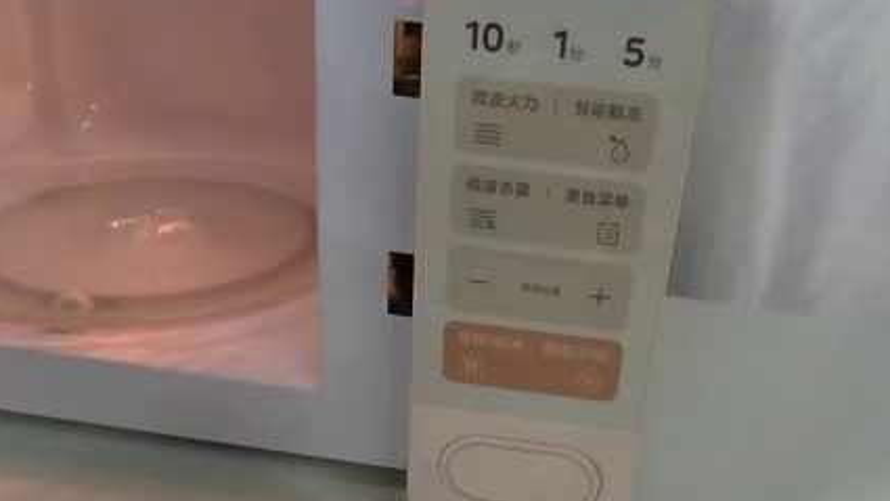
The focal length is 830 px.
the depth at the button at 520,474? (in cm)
29.2 cm.

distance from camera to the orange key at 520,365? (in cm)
27.4 cm.

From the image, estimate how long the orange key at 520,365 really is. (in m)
0.059 m.

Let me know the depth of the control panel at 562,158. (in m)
0.244 m.

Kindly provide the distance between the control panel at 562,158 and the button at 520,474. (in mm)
115 mm.

